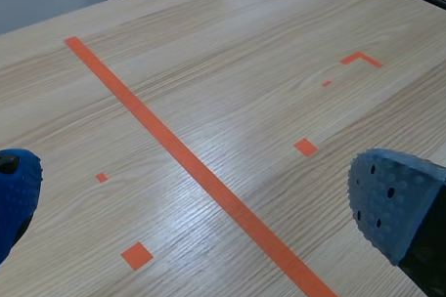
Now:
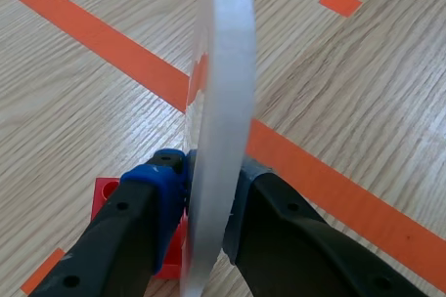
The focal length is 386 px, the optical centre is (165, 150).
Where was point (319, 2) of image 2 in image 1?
[293, 145]
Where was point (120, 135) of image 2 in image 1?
[175, 197]
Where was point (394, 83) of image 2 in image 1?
[320, 197]
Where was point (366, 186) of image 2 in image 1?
[288, 244]
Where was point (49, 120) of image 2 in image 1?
[142, 183]
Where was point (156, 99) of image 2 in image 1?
[195, 182]
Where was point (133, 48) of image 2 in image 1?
[188, 153]
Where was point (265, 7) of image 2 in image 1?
[263, 143]
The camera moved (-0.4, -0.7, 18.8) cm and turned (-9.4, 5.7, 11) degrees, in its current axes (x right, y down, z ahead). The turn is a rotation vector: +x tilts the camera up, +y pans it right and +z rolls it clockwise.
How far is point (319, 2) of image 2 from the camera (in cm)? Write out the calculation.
In image 1: (293, 145)
Lens distortion: small
Without the rotation = (293, 145) rotated by (9.4, -5.7, -11) degrees = (245, 62)
Shift in x = 245 - 319 = -74 px
Pixels from centre = 245 - 165 = 80 px
Depth = (focal length * move right - pixels from centre * move ahead) / shift = (386 * (-0.4) - 80 * 18.8) / (-74) = (-154.4 - 1504) / (-74) = -1658.4 / (-74) = 22.4 cm
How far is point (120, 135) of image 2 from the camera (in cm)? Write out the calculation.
In image 1: (175, 197)
Lens distortion: small
Without the rotation = (175, 197) rotated by (9.4, -5.7, -11) degrees = (139, 135)
Shift in x = 139 - 120 = 19 px
Pixels from centre = 139 - 165 = -26 px
Depth = (focal length * move right - pixels from centre * move ahead) / shift = (386 * (-0.4) - (-26) * 18.8) / 19 = (-154.4 - (-488.8)) / 19 = 334.4 / 19 = 17.6 cm
